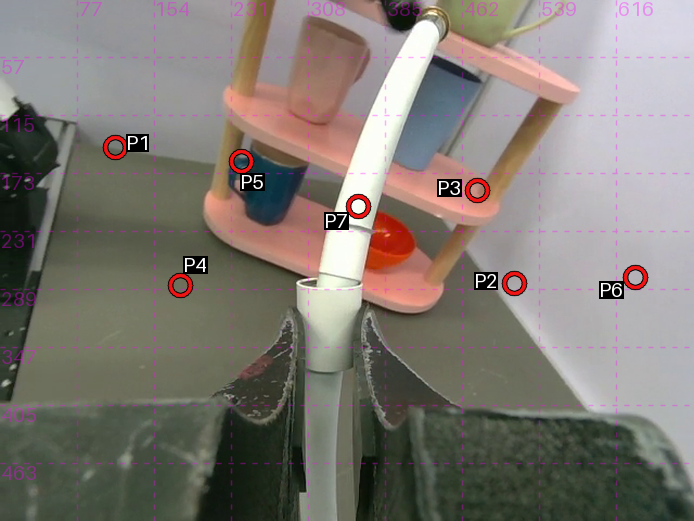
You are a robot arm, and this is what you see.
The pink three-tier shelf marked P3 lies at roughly 59.7 centimeters from the camera.
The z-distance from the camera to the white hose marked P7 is 14.8 centimeters.
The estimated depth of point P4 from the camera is 53.1 centimeters.
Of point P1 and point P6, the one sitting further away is point P1.
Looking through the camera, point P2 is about 79.8 centimeters away.
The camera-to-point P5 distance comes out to 55.7 centimeters.
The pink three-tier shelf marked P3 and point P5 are 32.7 centimeters apart.
